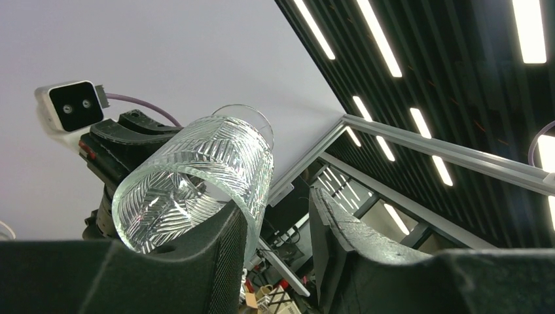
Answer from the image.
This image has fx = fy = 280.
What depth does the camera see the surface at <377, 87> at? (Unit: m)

2.87 m.

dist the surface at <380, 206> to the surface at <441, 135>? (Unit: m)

2.18 m.

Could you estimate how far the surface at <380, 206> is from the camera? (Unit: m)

4.55 m.

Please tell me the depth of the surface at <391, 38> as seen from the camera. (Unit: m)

2.23 m.

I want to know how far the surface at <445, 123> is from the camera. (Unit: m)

2.47 m.

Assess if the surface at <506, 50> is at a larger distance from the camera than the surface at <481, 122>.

No.

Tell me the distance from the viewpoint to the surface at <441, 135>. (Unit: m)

2.62 m.

